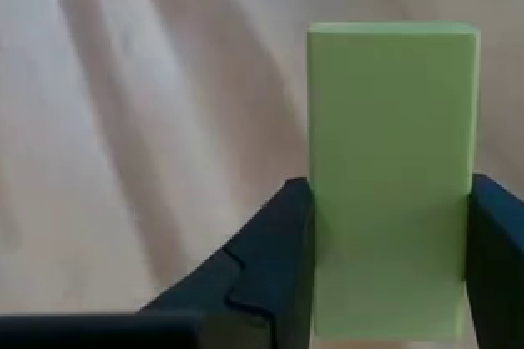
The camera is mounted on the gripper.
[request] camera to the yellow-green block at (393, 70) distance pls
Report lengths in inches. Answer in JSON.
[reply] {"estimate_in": 3.6}
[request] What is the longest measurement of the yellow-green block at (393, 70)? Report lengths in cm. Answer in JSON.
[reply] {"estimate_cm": 5.8}
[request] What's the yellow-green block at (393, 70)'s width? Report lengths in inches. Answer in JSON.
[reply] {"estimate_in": 1.1}
